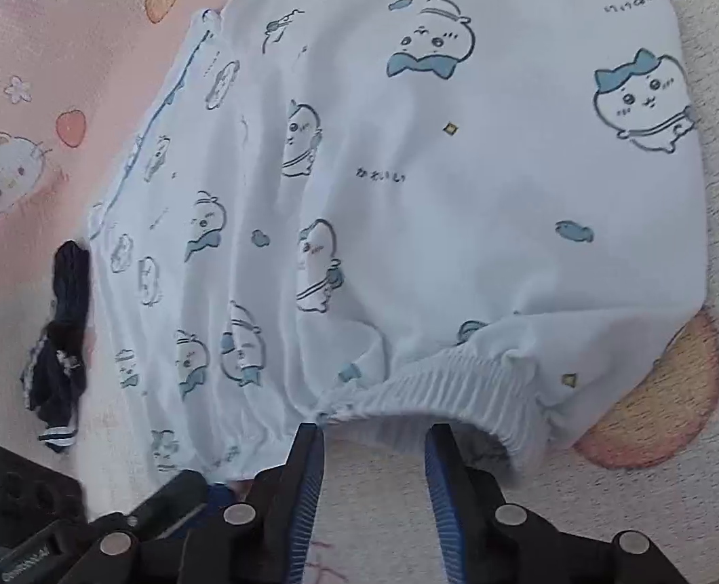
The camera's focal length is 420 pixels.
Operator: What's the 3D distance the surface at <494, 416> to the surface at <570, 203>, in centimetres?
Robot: 7.5 cm.
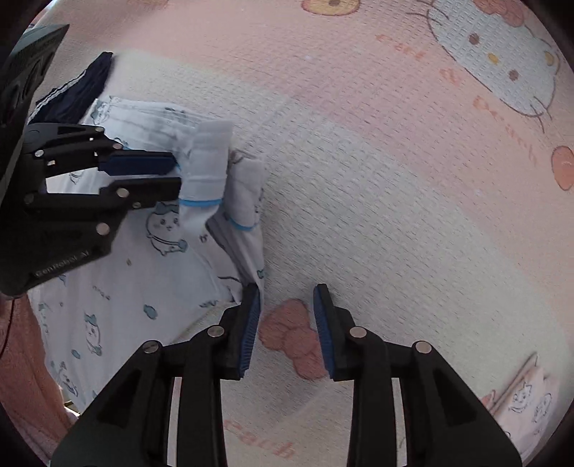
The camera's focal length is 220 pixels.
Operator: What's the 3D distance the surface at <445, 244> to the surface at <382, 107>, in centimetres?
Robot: 10.5 cm.
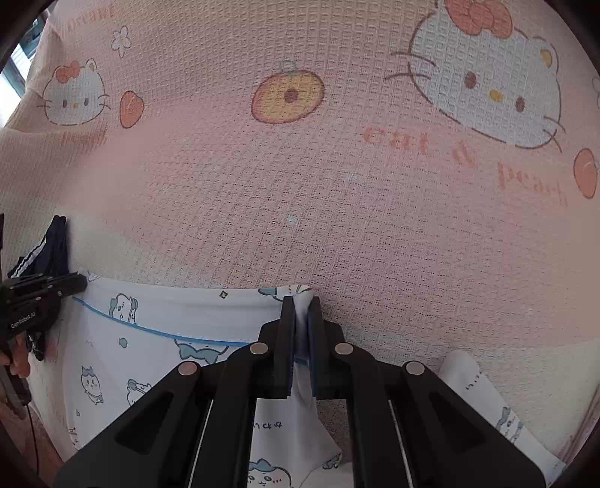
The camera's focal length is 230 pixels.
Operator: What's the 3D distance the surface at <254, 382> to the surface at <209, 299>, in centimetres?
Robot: 9.0 cm.
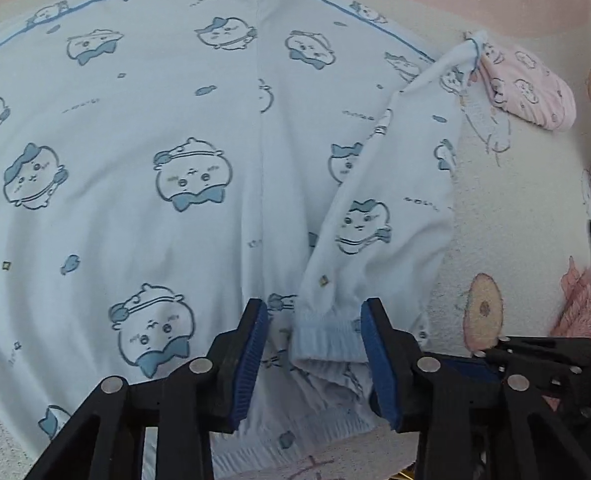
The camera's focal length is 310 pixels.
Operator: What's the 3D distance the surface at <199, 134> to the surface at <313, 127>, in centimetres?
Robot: 7.1 cm.
